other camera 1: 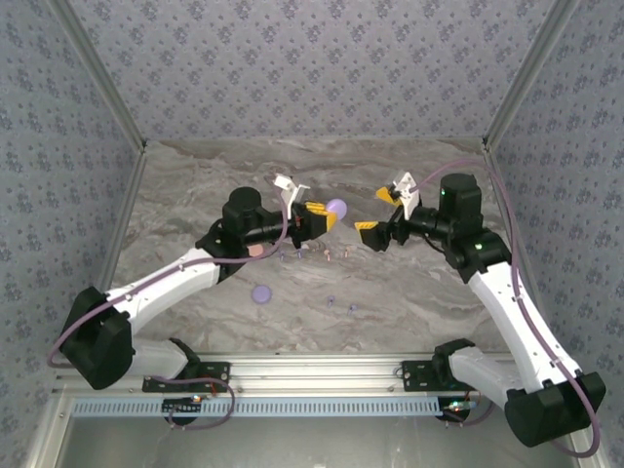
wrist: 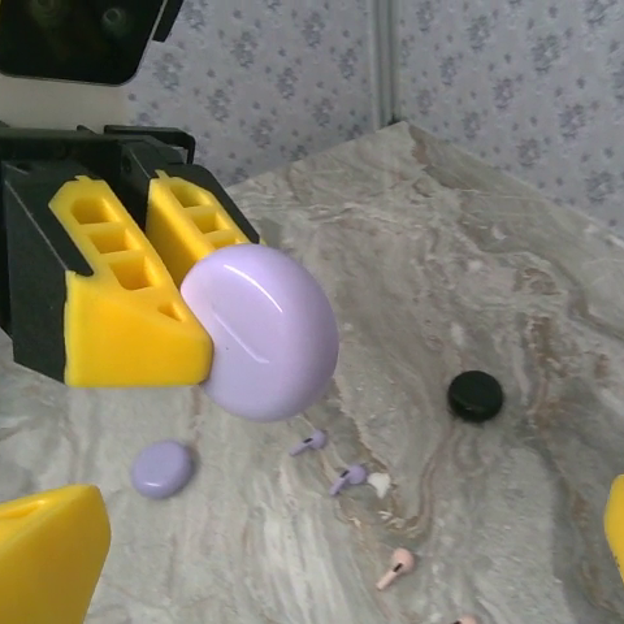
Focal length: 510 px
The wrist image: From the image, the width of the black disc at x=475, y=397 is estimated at 0.048 metres.
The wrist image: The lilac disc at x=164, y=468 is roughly 0.052 metres across.
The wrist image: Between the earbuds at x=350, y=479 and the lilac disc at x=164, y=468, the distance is 0.155 metres.
